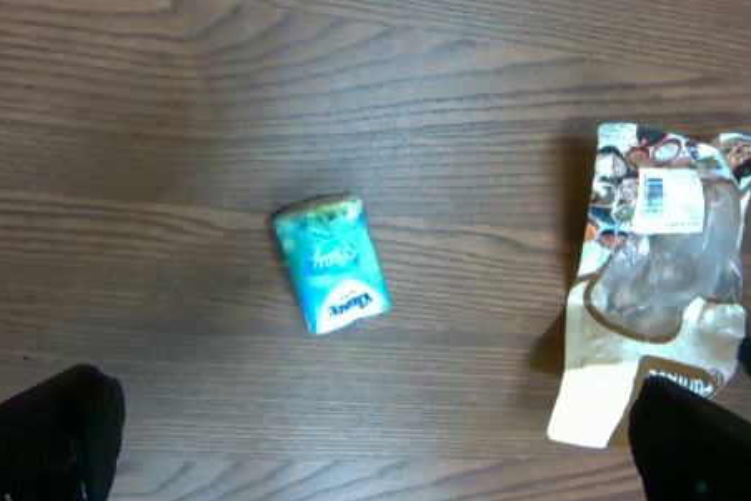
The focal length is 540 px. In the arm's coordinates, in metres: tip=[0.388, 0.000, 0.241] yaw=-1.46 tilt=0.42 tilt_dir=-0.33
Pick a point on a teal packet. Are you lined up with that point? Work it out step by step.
Teal packet: at (323, 233)
Going straight down, the gripper lands at: (299, 239)
Offset right in the image ≈ 0.013 m
Offset up in the image ≈ 0.004 m
Image right, in the arm's axes = (cos(yaw), sin(yaw)) = (cos(-1.46), sin(-1.46)) = (0.111, -0.994)
Image up, in the arm's axes = (-sin(yaw), cos(yaw)) = (0.994, 0.111)
Move = offset right · image right + offset up · image up = 0.013 · (0.111, -0.994) + 0.004 · (0.994, 0.111) = (0.005, -0.012) m
Goal = tip + move = (0.388, 0.000) + (0.005, -0.012) = (0.393, -0.012) m
Length of the move = √(0.005² + (-0.012)²) = 0.013 m
Lined up (within 0.02 m)? 0.013 < 0.02, so yes
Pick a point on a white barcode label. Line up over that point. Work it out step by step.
White barcode label: at (671, 205)
Going straight down, the gripper lands at: (299, 239)
Offset right in the image ≈ 0.219 m
Offset up in the image ≈ 0.020 m
Image right, in the arm's axes = (cos(yaw), sin(yaw)) = (cos(-1.46), sin(-1.46)) = (0.111, -0.994)
Image up, in the arm's axes = (-sin(yaw), cos(yaw)) = (0.994, 0.111)
Move = offset right · image right + offset up · image up = 0.219 · (0.111, -0.994) + 0.020 · (0.994, 0.111) = (0.044, -0.215) m
Goal = tip + move = (0.388, 0.000) + (0.044, -0.215) = (0.432, -0.215) m
Length of the move = √(0.044² + (-0.215)²) = 0.219 m
Lined up to begin with (within 0.02 m)? 0.219 ≥ 0.02, so no
